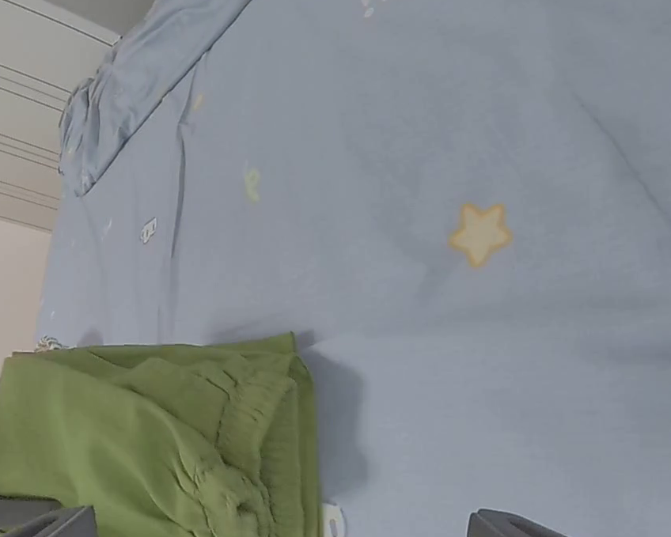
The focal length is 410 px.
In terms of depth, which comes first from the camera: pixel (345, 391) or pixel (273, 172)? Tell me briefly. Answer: Of pixel (345, 391) and pixel (273, 172), the one in front from the camera's view is pixel (345, 391).
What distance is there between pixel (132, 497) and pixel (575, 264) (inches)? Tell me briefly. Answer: In the real scene, pixel (132, 497) and pixel (575, 264) are separated by 11 inches, point to point.
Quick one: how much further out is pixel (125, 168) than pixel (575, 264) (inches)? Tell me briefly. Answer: Pixel (125, 168) sits deeper in the scene than pixel (575, 264), by 21 inches.
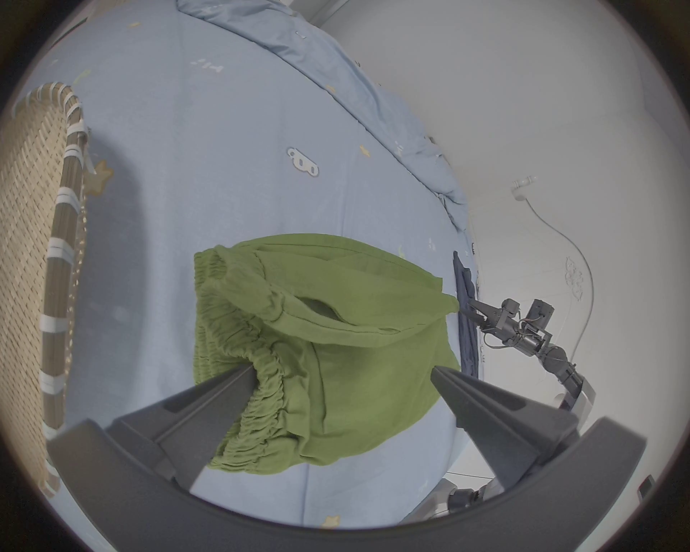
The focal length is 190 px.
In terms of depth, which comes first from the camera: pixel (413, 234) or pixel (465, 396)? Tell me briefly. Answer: Of pixel (413, 234) and pixel (465, 396), the one in front from the camera's view is pixel (465, 396).
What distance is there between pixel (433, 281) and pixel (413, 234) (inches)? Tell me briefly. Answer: In the real scene, pixel (433, 281) and pixel (413, 234) are separated by 5 inches, point to point.
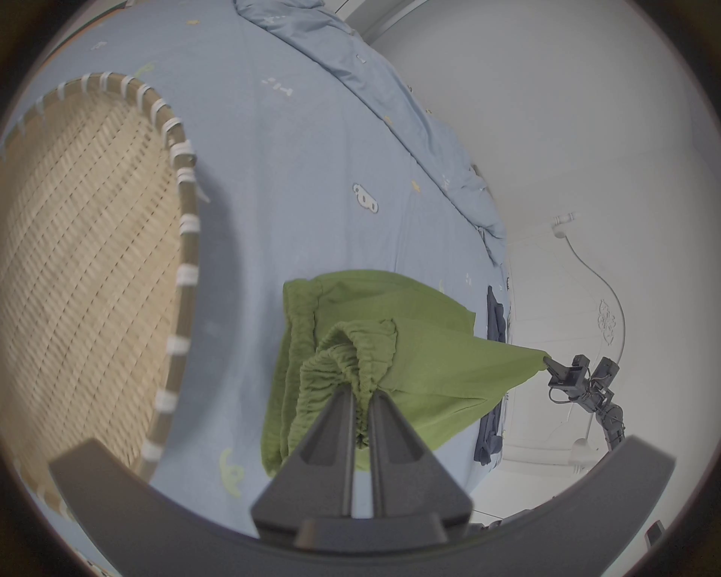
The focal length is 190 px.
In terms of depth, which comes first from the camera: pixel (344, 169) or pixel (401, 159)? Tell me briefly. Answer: Of pixel (344, 169) and pixel (401, 159), the one in front from the camera's view is pixel (344, 169).
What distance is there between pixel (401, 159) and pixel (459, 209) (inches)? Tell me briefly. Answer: In the real scene, pixel (401, 159) and pixel (459, 209) are separated by 12 inches, point to point.
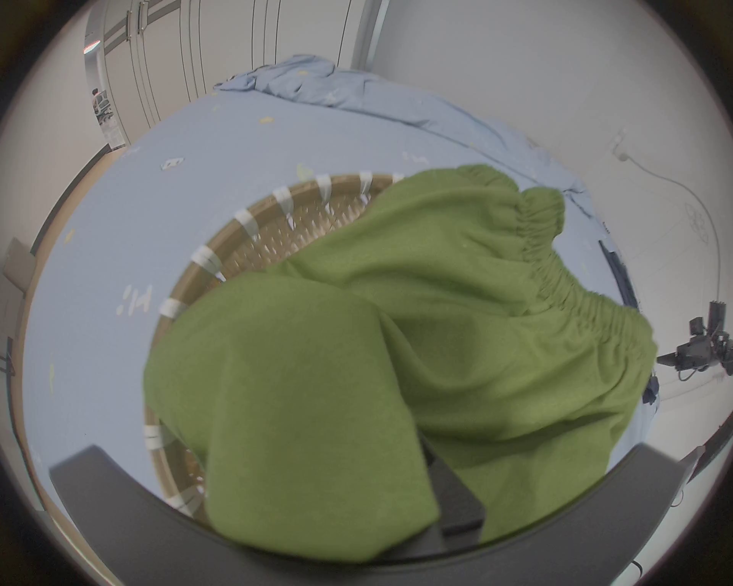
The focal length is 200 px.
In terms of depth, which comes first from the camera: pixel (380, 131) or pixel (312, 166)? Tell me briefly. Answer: Of pixel (380, 131) and pixel (312, 166), the one in front from the camera's view is pixel (312, 166).
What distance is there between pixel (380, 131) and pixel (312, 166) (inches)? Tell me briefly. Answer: In the real scene, pixel (380, 131) and pixel (312, 166) are separated by 8 inches, point to point.
